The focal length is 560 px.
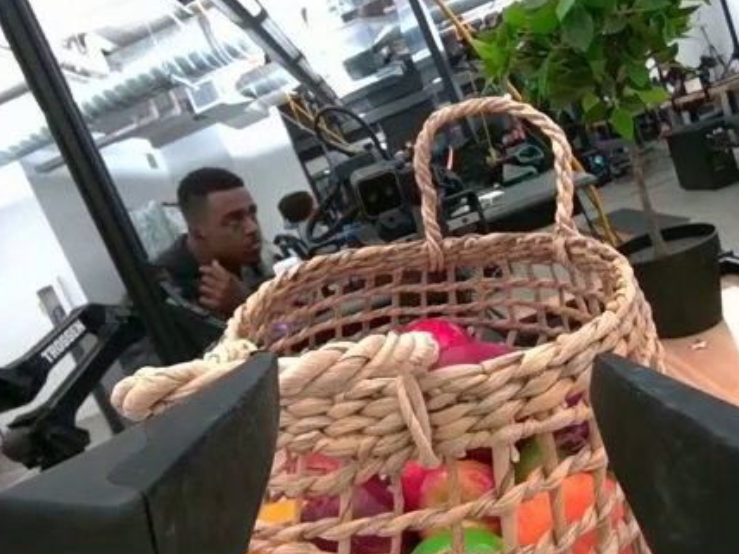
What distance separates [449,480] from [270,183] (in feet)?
16.733

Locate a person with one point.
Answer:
(216, 223)

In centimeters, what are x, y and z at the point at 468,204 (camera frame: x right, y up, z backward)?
(10.4, 7.5, -57.8)

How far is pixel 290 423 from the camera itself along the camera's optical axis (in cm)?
20.8

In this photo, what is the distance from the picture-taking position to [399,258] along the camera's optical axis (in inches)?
18.14

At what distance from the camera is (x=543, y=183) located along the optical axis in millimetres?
1185

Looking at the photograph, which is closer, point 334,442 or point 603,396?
point 603,396

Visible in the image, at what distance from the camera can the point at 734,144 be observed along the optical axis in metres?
4.468

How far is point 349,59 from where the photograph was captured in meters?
4.926

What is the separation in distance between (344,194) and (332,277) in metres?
0.162

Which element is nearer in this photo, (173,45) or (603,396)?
(603,396)

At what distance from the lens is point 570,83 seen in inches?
22.04

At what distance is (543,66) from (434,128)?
0.221 meters

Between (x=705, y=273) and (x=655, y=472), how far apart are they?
0.567 metres

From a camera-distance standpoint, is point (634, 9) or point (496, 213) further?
point (496, 213)

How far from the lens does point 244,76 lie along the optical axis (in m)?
4.982

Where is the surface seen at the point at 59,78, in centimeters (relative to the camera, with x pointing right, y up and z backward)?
(-38.9, 25.0, -71.9)

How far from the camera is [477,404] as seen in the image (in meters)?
0.205
